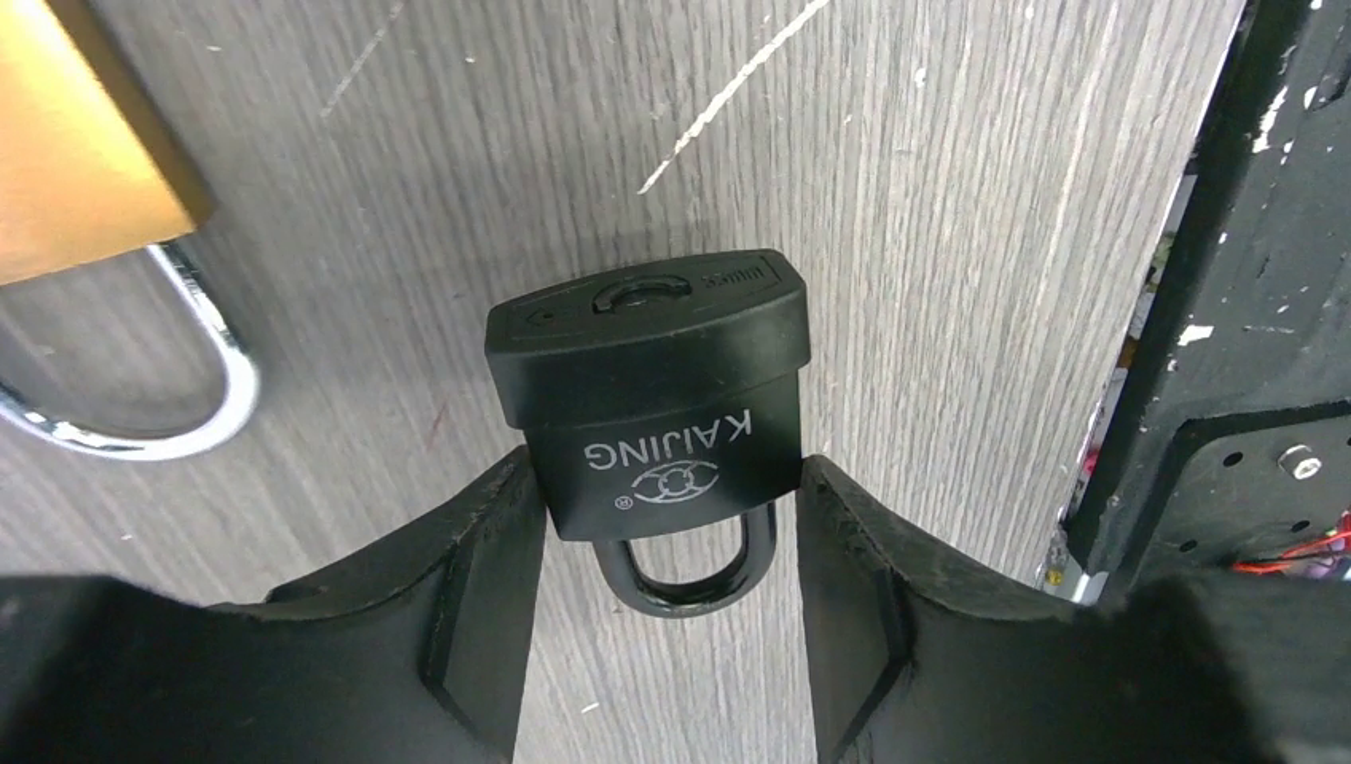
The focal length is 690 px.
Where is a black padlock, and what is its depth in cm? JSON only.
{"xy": [649, 357], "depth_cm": 11.7}
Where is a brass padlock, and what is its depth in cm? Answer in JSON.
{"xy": [105, 194], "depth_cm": 11.7}
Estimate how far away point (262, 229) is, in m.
0.138
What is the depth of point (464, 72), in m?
0.127
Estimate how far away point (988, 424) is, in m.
0.199
